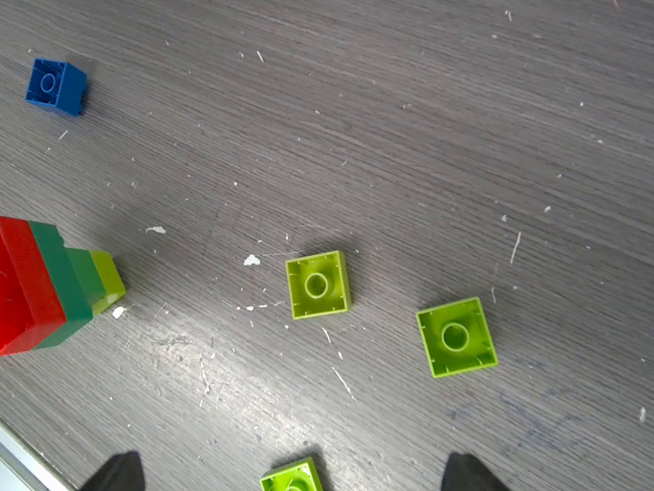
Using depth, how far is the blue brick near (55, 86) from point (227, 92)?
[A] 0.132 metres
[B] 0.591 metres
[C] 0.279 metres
[A] 0.132 metres
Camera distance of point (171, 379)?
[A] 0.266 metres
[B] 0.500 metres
[A] 0.266 metres
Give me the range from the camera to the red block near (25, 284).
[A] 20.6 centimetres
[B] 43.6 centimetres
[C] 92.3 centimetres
[A] 20.6 centimetres
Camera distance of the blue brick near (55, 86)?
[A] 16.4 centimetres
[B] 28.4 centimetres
[B] 28.4 centimetres
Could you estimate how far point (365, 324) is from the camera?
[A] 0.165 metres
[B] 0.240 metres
[B] 0.240 metres
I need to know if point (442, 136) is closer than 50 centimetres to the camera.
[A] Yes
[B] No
[A] Yes
